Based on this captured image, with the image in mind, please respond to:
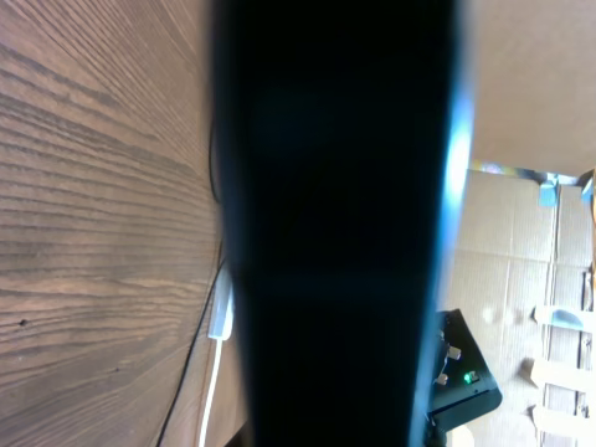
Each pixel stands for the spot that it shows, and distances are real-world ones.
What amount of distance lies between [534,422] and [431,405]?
92.5cm

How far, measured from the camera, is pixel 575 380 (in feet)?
3.13

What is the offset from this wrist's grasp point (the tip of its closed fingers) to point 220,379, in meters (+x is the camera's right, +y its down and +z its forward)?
(-0.144, 0.242, 0.632)

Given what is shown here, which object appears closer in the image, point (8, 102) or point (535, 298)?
point (8, 102)

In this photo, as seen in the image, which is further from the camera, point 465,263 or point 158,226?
point 465,263

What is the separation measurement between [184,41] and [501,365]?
101.3 centimetres

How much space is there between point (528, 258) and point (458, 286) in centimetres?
20.2

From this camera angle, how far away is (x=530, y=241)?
101.9 cm

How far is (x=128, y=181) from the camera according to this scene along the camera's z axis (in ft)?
1.04

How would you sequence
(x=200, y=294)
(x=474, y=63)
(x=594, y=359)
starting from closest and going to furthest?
1. (x=200, y=294)
2. (x=474, y=63)
3. (x=594, y=359)

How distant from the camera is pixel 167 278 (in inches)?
16.59

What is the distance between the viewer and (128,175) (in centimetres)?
31.3

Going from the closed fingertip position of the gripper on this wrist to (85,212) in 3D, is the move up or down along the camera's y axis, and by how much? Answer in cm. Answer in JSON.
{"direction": "up", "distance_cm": 4.1}

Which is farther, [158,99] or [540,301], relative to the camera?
[540,301]

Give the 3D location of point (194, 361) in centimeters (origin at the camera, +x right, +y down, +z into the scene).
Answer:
(-13.9, 18.8, 56.0)

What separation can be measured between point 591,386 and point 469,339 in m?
0.99

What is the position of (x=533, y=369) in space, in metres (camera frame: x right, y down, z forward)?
(0.600, 0.373, 0.969)

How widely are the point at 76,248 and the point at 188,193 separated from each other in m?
0.19

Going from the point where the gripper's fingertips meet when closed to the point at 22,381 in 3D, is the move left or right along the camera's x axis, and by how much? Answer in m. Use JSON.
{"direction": "left", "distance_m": 0.158}

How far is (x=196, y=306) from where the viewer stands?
53.1 centimetres

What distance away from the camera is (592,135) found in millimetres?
760

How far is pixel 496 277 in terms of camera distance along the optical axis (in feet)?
3.33

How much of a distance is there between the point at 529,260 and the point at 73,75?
1.09 m

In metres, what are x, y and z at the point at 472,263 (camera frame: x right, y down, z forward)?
(0.461, 0.107, 1.025)

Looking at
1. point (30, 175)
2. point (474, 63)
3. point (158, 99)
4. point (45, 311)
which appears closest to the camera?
point (30, 175)

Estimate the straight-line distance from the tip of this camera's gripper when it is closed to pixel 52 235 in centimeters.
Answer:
20.8

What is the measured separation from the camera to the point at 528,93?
66.1 cm
